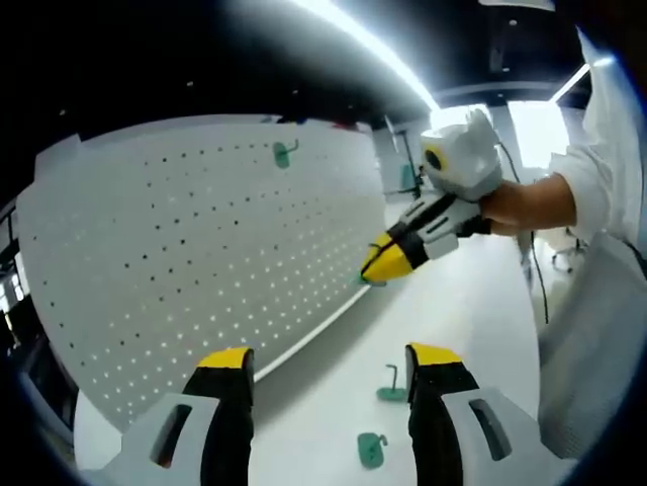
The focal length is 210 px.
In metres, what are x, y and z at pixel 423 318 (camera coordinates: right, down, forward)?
(0.172, 0.125, 0.343)

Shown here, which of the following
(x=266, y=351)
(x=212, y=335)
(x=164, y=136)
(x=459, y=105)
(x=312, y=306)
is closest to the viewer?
(x=164, y=136)

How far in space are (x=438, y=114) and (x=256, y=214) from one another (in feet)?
16.879

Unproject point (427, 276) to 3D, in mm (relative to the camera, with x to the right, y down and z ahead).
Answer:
(243, 70, 479)

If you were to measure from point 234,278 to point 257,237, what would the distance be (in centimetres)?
6.7

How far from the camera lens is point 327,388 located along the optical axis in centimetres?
24.8

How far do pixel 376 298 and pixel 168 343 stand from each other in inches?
15.82

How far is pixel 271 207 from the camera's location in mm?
307

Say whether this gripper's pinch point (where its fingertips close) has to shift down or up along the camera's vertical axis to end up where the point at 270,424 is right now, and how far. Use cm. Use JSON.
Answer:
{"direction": "down", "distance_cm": 17.2}

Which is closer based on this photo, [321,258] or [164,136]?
[164,136]

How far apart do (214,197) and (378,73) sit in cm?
381.4

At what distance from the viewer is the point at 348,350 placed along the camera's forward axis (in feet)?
1.042

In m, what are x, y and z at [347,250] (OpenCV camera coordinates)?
(0.042, 0.005, 0.443)

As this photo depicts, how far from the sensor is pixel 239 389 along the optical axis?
62 mm

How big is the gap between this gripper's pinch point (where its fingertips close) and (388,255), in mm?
105

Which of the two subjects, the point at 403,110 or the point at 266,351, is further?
the point at 403,110

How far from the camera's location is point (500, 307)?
0.283 metres

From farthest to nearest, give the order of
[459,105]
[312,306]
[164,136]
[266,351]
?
[459,105]
[312,306]
[266,351]
[164,136]

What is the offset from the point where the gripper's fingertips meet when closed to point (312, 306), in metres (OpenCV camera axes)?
(-0.022, 0.053, 0.248)

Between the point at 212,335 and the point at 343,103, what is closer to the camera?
the point at 212,335

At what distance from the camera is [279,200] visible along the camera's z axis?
31.7cm

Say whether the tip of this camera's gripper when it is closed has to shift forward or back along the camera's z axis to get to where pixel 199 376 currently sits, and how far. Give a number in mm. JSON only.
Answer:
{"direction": "back", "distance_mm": 60}

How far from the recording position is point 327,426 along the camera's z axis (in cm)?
18.6

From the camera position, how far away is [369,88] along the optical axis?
2.995m

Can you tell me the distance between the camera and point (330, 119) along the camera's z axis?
371.4cm

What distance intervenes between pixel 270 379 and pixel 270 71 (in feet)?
10.053

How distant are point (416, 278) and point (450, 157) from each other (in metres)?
0.391
